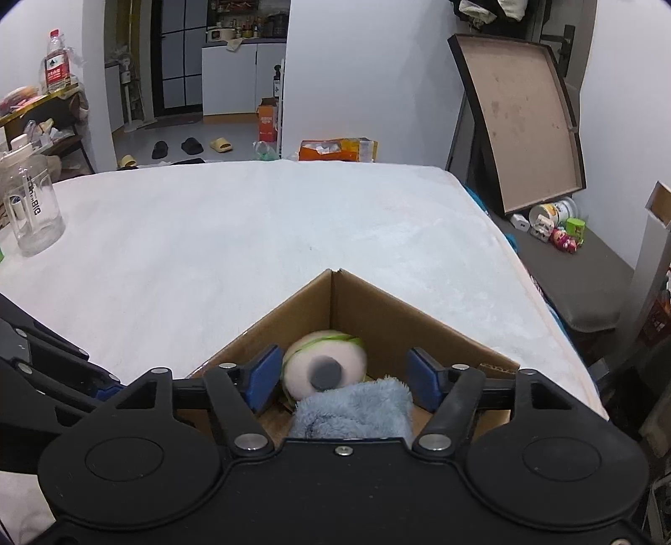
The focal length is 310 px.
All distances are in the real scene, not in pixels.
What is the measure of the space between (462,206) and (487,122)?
208 mm

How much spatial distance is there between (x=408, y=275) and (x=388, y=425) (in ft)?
0.816

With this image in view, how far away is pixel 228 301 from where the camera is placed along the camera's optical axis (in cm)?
32.3

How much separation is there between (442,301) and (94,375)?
339 mm

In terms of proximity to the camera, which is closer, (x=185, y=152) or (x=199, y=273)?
(x=199, y=273)

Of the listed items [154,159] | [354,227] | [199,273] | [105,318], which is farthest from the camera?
[154,159]

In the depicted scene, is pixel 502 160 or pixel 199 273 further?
pixel 502 160

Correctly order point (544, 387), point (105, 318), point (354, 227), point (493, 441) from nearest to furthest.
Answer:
point (493, 441) < point (544, 387) < point (105, 318) < point (354, 227)

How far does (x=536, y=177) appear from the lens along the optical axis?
605 mm

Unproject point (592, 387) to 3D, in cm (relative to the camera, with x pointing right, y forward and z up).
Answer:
(27.9, 25.0, -12.6)

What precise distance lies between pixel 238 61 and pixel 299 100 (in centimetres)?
131.4

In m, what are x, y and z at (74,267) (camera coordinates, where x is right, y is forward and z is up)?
(-0.393, 0.331, 0.011)

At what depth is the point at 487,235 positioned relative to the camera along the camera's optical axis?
1.519 ft

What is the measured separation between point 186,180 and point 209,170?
5.6cm

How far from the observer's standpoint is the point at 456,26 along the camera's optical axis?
107.7 cm

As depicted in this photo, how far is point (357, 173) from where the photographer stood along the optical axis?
60.5 centimetres

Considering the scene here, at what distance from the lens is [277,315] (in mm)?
190

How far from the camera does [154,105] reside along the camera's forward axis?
2.448 m

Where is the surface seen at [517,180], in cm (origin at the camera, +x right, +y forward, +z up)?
(38.3, 58.9, 20.7)

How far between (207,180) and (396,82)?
3.833ft

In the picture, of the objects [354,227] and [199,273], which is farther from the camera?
[354,227]

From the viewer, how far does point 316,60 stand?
1.189 m

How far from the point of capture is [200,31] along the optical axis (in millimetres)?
2064
